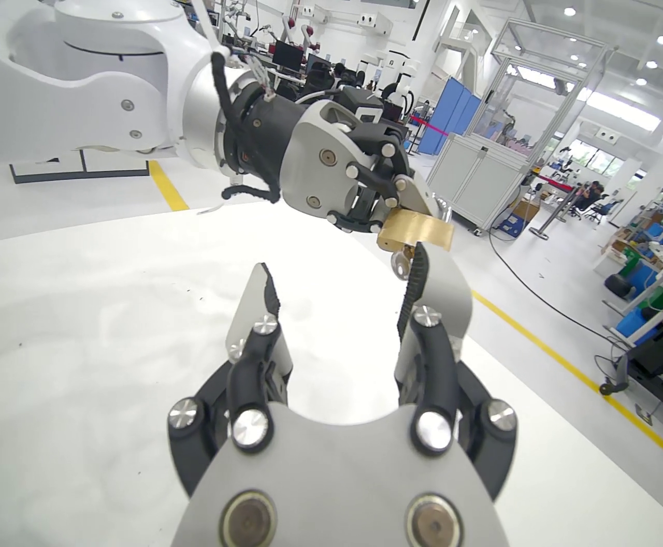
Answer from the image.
Report the depth value at the padlock at 417,233.
16.5 cm
What is the true 3D distance from the padlock at 417,233 to the spot at pixel 561,267?
376.9 cm
Distance of the spot at pixel 421,55 from the lens?
495.6 cm
Say which is nearer to the lens: the spot at pixel 71,145 or the spot at pixel 69,400.
the spot at pixel 71,145
Guess how far the silver key at 401,261 is from the lens.
17.8 cm
Estimate the real-world distance between the spot at pixel 174,74 and the silver key at 401,261.
18.5 cm
The spot at pixel 290,280: less than 30 cm from camera? Write 1 for yes and 0 for no.
0
Between the spot at pixel 69,400 and the spot at pixel 421,55, how far is it?
684.5 cm
